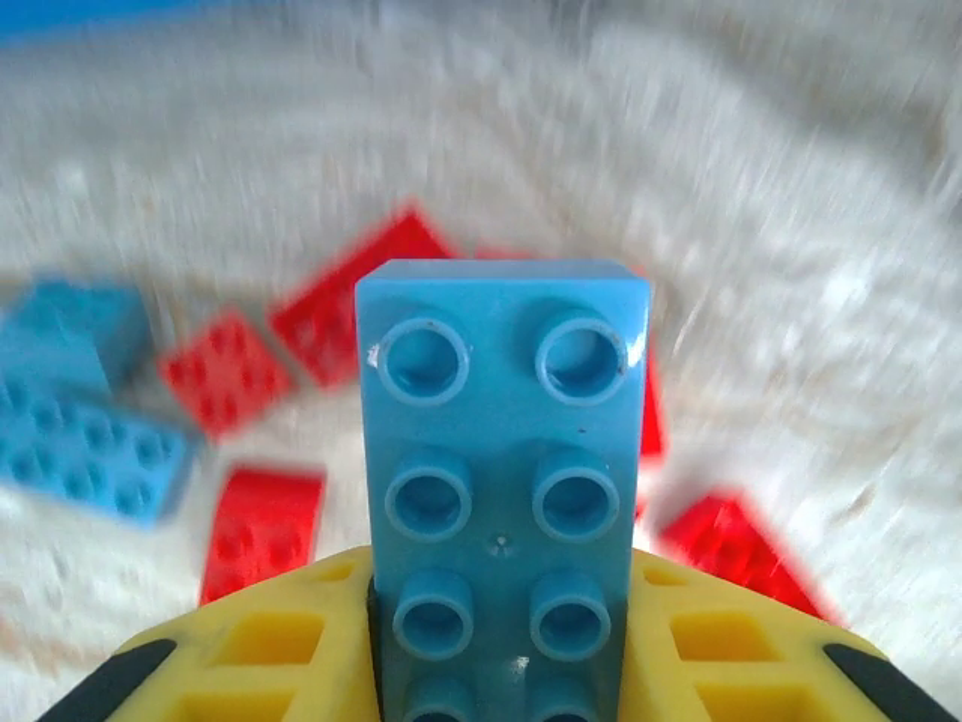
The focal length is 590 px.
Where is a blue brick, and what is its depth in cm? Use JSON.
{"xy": [71, 334], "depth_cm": 17.6}
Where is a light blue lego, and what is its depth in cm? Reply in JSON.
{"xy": [502, 367], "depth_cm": 6.6}
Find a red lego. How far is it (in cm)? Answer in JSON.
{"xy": [268, 510], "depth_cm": 19.2}
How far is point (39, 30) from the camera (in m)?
0.20
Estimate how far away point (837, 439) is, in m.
0.24
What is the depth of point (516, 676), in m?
0.07
